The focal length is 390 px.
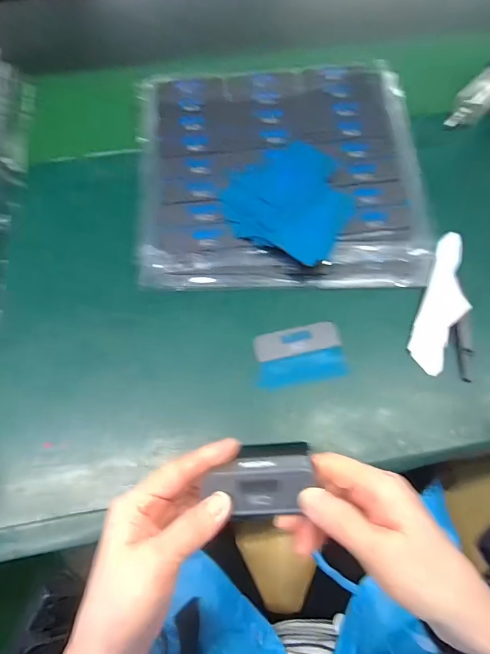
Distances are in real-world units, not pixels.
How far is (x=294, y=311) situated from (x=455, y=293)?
0.455ft

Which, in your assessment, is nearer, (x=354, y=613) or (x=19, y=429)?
(x=19, y=429)

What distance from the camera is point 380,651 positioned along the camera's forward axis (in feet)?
1.030

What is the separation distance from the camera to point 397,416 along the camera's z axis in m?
0.305

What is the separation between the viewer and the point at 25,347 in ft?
1.097

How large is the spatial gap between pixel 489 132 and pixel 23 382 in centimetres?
52.4

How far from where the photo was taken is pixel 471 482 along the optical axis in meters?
0.518

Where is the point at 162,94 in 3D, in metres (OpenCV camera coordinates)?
(-0.080, -0.229, 0.427)

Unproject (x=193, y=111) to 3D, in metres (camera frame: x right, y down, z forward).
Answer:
(-0.048, -0.208, 0.414)

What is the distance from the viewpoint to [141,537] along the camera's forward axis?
0.218 meters

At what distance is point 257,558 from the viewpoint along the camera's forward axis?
51.3cm

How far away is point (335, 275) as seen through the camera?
355 mm

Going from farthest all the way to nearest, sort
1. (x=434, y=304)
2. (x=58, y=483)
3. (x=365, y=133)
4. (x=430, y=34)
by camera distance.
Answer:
1. (x=430, y=34)
2. (x=365, y=133)
3. (x=434, y=304)
4. (x=58, y=483)

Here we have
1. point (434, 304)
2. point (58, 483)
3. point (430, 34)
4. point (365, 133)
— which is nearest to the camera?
point (58, 483)

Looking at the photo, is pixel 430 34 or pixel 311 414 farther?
pixel 430 34

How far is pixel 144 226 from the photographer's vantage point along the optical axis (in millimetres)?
364

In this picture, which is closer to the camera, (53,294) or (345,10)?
(53,294)

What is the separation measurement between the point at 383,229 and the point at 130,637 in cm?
35.0

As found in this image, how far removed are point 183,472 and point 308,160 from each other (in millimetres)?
300

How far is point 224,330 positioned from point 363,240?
148 millimetres

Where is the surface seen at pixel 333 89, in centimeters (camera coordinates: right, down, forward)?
(9.3, -24.3, 42.9)

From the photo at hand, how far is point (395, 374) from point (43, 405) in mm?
285

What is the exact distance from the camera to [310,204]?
0.362 metres
